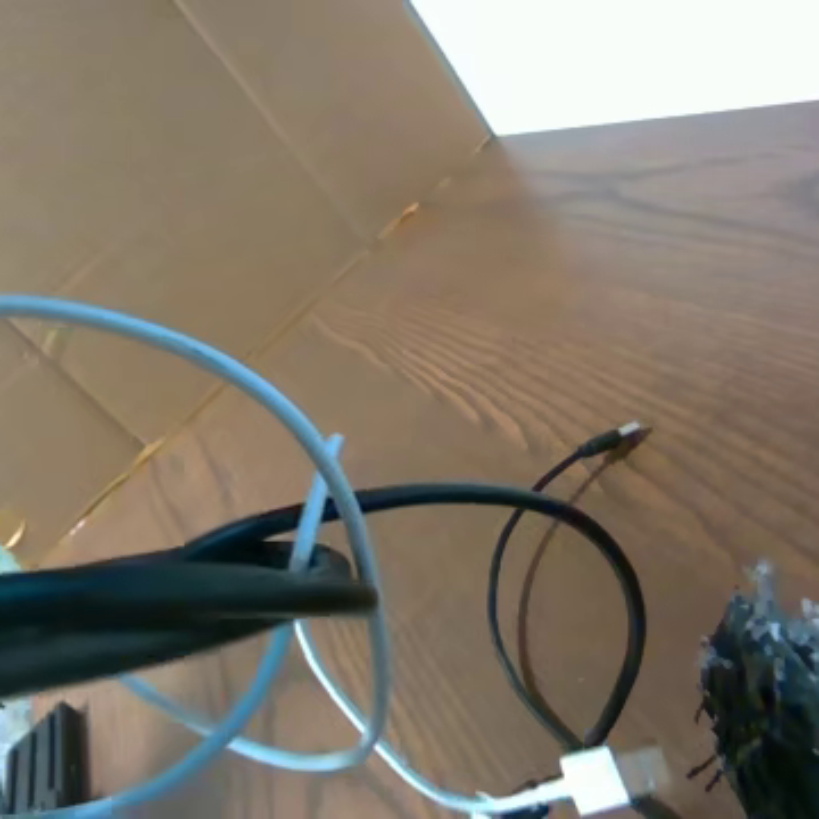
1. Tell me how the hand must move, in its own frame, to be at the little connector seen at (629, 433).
Go 17.5 centimetres to the right, 12.0 centimetres down and 31.0 centimetres forward.
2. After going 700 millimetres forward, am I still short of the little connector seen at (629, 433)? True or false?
False.
